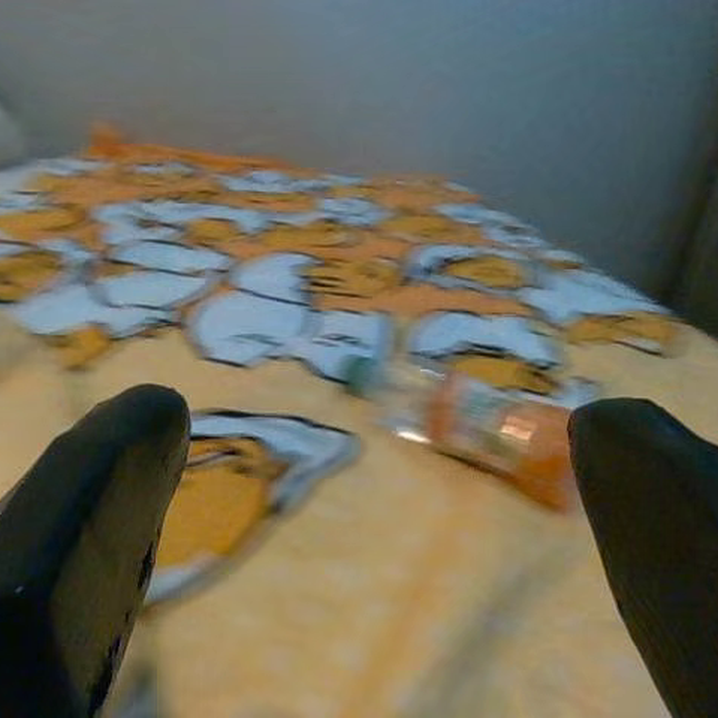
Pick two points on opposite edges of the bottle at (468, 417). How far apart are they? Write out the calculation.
Real span ≈ 5.1 cm
Edges: (450, 455), (485, 384)
Apparent span = √((485 − 450)² + (455 − 384)²) = 79 px
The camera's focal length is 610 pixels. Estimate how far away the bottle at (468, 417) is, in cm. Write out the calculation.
Distance = focal length × real span / apparent span = 610 × 5.1 / 79 = 39.4 cm
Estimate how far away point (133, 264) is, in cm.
68.1
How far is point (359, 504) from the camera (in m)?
0.34
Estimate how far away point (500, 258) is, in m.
0.79
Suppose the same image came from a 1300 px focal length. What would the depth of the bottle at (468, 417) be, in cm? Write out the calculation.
Distance = focal length × real span / apparent span = 1300 × 5.1 / 79 = 83.9 cm
